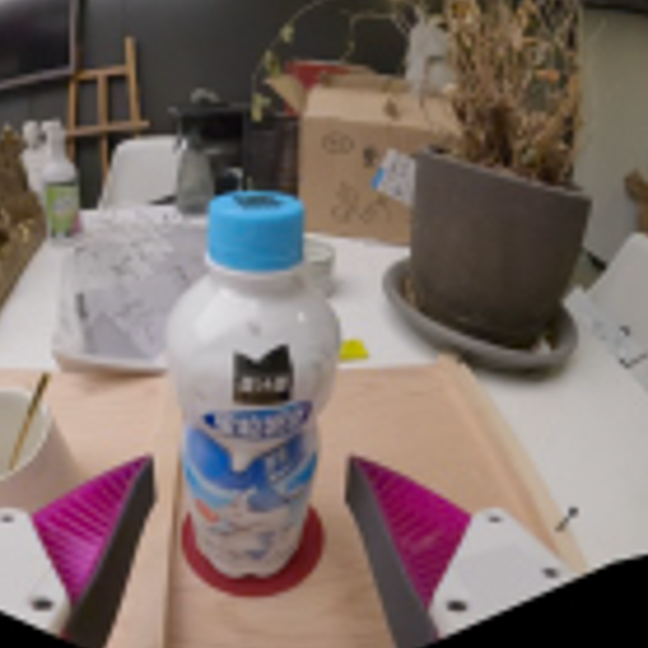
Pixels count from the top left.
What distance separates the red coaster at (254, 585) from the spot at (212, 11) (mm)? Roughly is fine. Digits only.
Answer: 2370
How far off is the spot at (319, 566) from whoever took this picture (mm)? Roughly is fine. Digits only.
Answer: 220
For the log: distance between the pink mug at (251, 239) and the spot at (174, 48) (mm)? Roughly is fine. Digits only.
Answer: Not in the image
